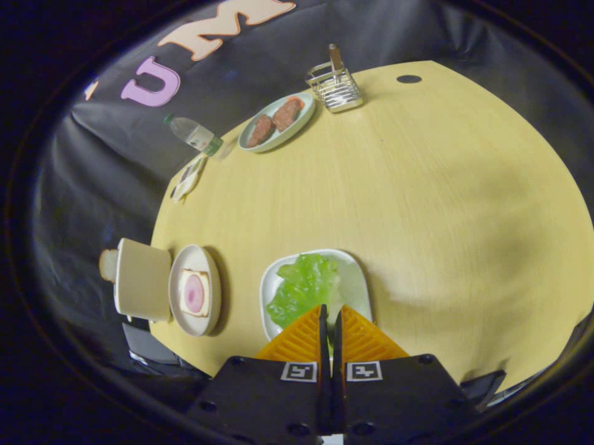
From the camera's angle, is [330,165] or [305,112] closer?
[330,165]

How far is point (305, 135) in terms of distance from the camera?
1.245ft

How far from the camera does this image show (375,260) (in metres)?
0.211

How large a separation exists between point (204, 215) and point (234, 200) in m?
0.115

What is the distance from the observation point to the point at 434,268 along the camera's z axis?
0.554 feet

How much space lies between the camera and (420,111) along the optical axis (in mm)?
254

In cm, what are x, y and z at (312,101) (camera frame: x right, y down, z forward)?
(1.9, -30.4, 36.8)

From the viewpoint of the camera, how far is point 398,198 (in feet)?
0.732

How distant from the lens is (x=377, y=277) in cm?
20.1

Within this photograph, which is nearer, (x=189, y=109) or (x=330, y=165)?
(x=330, y=165)

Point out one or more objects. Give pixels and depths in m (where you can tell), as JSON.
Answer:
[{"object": "table", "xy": [429, 204], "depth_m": 0.198}, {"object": "toaster", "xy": [142, 279]}, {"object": "plate", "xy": [209, 278], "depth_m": 0.337}]

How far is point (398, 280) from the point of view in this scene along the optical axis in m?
0.187

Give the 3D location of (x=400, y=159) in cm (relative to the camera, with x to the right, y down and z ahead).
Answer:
(13.8, -10.2, 24.1)

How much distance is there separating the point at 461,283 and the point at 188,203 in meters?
0.670

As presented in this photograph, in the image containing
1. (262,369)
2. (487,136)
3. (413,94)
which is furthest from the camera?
(413,94)

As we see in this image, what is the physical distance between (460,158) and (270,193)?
1.010 ft

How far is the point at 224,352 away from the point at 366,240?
339 mm

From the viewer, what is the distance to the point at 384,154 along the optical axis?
10.23 inches
